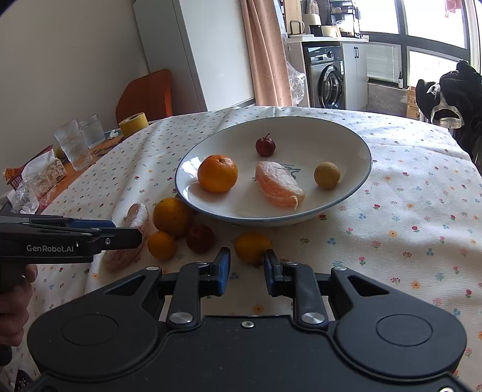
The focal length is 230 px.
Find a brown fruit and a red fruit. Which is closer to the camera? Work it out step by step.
Brown fruit: pixel (199, 238), depth ≈ 18.7 cm
Red fruit: pixel (265, 146), depth ≈ 28.6 cm
Compare the depths: 18.7 < 28.6
Closer to the camera: brown fruit
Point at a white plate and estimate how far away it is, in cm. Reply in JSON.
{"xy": [307, 142], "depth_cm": 28.2}
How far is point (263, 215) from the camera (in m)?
0.21
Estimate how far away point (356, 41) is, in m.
1.68
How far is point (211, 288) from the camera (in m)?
0.09
